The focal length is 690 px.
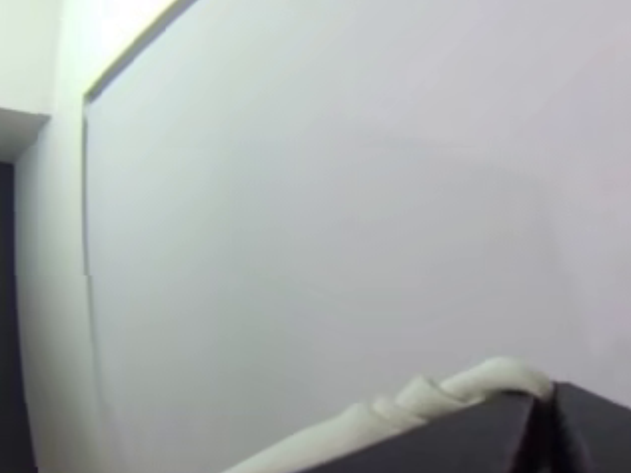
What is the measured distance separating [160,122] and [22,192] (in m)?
0.843

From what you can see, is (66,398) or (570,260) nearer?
(570,260)

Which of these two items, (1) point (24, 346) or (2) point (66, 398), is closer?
(2) point (66, 398)

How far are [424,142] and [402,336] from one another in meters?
0.195

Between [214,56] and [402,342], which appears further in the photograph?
[214,56]

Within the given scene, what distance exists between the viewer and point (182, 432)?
1019mm

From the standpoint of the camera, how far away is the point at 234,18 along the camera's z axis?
0.975 metres

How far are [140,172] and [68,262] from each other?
387mm

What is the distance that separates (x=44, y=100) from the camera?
1629 mm

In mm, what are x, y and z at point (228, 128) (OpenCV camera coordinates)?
(-127, -147, 957)

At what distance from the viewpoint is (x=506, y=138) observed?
0.599m

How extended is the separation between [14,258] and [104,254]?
0.691 metres

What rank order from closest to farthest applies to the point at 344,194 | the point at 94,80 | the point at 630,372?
the point at 630,372 → the point at 344,194 → the point at 94,80

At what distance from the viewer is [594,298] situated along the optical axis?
523 millimetres

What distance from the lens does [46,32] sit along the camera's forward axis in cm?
165.6

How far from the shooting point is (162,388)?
3.512 feet

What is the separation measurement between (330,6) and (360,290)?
0.345 meters

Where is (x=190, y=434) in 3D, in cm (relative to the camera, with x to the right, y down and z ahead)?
(-20.1, 28.9, 99.9)

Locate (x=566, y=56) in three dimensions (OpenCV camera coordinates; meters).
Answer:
(0.213, -0.159, 0.555)

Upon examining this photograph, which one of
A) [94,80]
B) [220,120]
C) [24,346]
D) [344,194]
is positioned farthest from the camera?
[24,346]

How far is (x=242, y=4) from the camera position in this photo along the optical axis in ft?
3.171

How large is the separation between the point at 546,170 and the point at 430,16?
223mm

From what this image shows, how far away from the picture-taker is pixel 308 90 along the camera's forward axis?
824 millimetres
